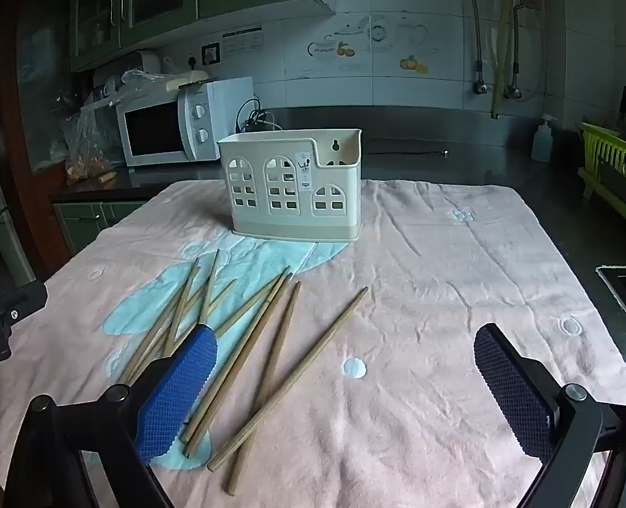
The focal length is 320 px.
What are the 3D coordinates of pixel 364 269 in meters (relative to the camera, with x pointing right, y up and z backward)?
(0.062, -0.019, -0.375)

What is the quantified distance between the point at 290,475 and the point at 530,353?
0.758 feet

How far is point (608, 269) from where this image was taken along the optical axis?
1.084 feet

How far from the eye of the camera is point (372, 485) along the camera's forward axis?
0.546 ft

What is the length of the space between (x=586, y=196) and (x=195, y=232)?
865mm

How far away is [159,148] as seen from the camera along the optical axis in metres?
0.950

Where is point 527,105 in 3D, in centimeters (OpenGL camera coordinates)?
(76.7, 53.6, -86.3)

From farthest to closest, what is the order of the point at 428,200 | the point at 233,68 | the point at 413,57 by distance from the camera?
the point at 233,68 → the point at 413,57 → the point at 428,200

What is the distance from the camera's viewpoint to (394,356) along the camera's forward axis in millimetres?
261

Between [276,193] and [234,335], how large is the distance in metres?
0.202

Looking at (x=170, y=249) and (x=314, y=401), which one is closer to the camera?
(x=314, y=401)

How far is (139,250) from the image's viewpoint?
46.0cm

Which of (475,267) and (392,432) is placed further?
(475,267)

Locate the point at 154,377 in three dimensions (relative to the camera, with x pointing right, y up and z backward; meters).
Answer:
(-0.044, -0.034, -0.076)

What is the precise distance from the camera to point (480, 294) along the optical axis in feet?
1.020

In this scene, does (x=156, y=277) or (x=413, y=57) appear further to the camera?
(x=413, y=57)

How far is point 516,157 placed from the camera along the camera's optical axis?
84.9 centimetres

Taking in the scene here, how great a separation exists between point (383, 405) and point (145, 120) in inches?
42.84

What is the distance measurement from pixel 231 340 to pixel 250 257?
0.476 ft

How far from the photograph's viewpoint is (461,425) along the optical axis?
0.635 feet

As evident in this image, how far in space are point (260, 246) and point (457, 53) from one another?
0.987 metres

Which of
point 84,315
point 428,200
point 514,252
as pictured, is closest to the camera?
point 84,315

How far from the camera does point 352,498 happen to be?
0.525 feet
